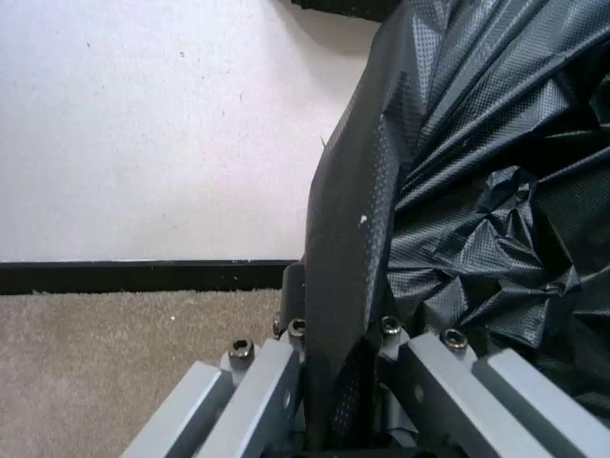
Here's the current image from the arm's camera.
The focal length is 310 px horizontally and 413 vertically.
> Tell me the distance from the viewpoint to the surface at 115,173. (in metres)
It's 0.464 metres away.
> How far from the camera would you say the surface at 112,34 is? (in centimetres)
The depth is 37.8 centimetres.
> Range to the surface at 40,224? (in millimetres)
It's about 483 millimetres away.
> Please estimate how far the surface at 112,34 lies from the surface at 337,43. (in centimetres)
Looks like 28.5 centimetres.
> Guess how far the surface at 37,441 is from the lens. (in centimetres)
It's roughly 41.0 centimetres from the lens.
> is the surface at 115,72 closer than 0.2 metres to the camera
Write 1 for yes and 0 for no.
0
